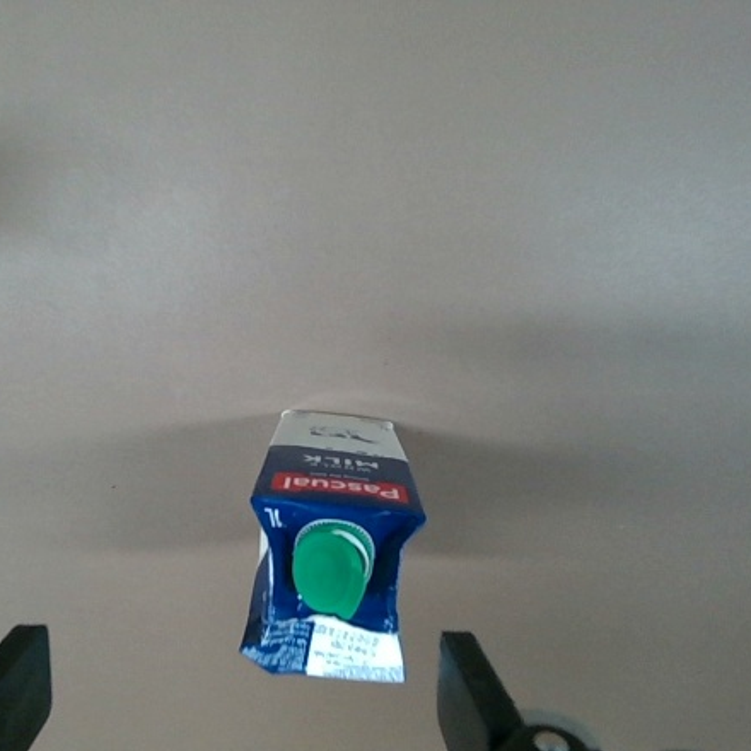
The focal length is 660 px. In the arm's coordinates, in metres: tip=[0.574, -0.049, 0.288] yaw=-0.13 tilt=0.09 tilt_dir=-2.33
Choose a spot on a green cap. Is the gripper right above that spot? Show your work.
Green cap: at (333, 550)
Where the gripper would land: (274, 531)
Offset right in the picture ≈ 0.023 m
Offset up in the picture ≈ -0.003 m
Picture right, in the arm's axes = (cos(yaw), sin(yaw)) = (cos(-0.13), sin(-0.13)) = (0.992, -0.130)
Picture up, in the arm's axes = (-sin(yaw), cos(yaw)) = (0.130, 0.992)
Move = offset right · picture right + offset up · picture up = 0.023 · (0.992, -0.130) + (-0.003) · (0.130, 0.992) = (0.022, -0.006) m
New position = tip + move = (0.574, -0.049) + (0.022, -0.006) = (0.596, -0.055) m
Length of the move = √(0.022² + (-0.006)²) = 0.023 m
Lined up (within 0.02 m)? 0.023 ≥ 0.02, so no
